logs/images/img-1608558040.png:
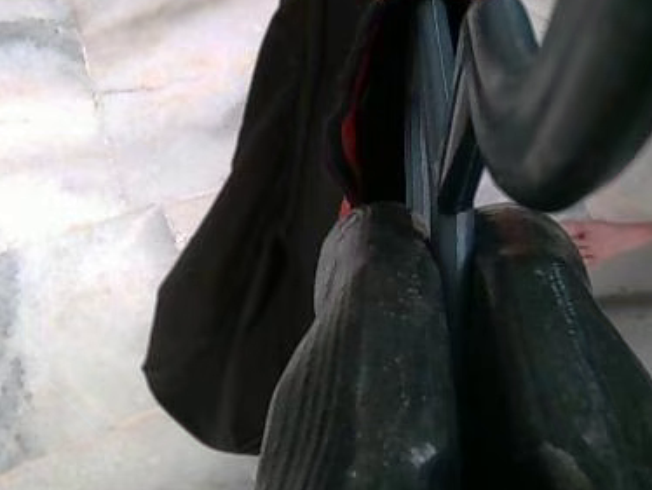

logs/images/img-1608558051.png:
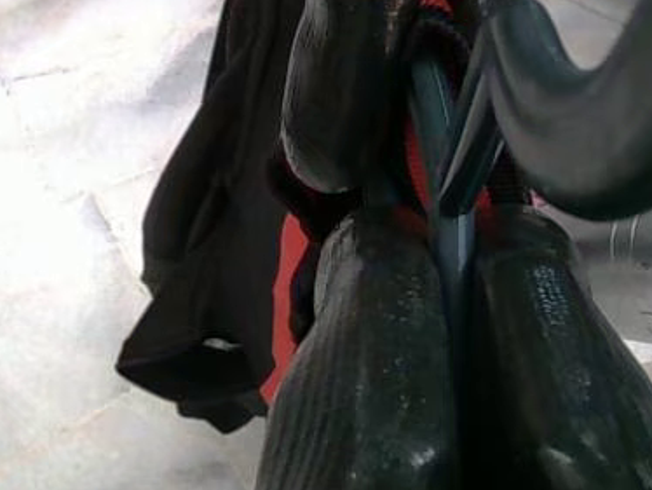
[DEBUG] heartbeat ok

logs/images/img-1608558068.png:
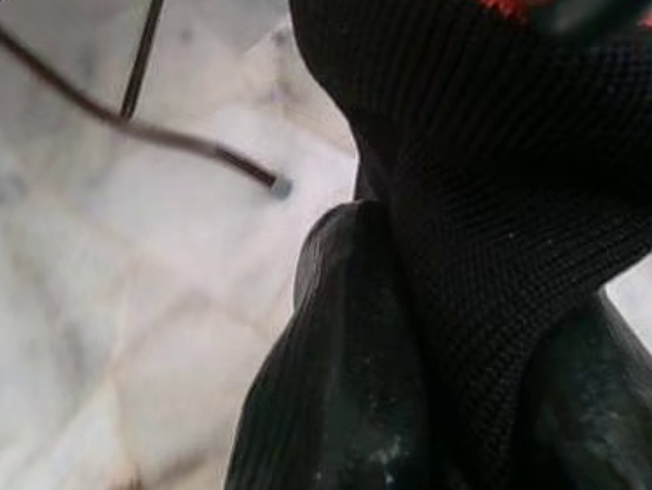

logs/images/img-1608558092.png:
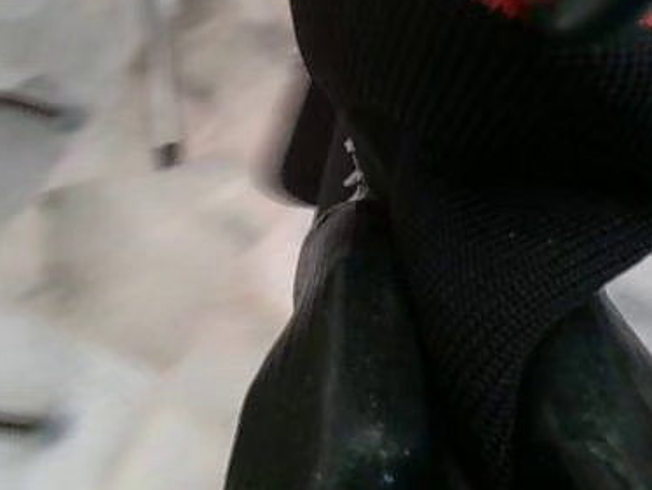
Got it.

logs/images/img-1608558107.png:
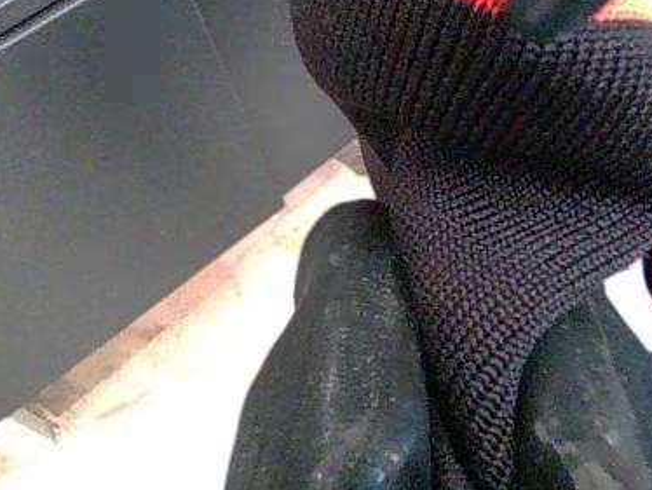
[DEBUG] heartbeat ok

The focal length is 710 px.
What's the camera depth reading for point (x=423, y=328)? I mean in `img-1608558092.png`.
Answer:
61 millimetres
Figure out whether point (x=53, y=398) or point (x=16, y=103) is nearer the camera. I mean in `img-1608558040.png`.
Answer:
point (x=53, y=398)
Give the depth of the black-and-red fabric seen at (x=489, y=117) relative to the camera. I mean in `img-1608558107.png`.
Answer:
60 millimetres
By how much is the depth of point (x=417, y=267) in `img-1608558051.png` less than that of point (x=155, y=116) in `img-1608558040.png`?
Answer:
915 millimetres
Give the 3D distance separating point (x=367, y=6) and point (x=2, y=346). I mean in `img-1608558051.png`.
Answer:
826 millimetres
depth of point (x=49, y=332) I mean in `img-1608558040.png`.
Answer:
854 millimetres
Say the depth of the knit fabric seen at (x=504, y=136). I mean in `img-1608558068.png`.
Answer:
57 millimetres
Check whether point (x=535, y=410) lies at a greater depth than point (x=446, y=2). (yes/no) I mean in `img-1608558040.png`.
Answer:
no
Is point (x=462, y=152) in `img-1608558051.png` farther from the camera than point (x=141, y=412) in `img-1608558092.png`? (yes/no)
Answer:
no
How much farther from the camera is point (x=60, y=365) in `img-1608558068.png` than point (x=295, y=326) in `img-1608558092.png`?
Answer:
790 millimetres
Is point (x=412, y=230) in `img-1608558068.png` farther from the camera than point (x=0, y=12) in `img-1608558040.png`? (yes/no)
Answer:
no
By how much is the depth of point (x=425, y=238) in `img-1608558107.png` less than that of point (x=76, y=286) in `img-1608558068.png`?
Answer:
836 millimetres
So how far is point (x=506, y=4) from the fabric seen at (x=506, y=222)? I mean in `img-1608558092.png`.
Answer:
18 millimetres
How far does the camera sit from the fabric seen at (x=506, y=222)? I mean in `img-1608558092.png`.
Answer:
59 millimetres
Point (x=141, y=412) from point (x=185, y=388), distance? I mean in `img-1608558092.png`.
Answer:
52 millimetres
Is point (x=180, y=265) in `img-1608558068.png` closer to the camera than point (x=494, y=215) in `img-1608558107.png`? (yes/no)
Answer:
no
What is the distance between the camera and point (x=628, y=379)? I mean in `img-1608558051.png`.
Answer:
60 millimetres
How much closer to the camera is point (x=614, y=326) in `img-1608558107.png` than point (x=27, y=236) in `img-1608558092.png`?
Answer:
858 millimetres
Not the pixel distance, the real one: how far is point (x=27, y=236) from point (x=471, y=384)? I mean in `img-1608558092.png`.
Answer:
946 millimetres
